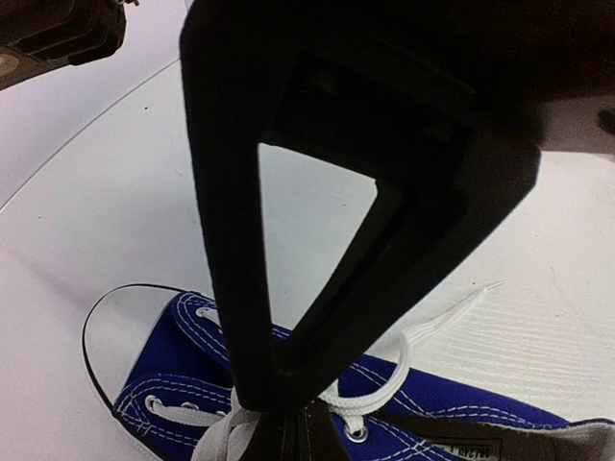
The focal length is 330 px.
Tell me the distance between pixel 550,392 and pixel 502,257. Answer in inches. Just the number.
3.8
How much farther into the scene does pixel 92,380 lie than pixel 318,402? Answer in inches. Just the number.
2.1
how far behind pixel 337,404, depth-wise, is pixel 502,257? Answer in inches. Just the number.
3.8
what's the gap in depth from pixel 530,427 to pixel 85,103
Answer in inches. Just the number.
13.4
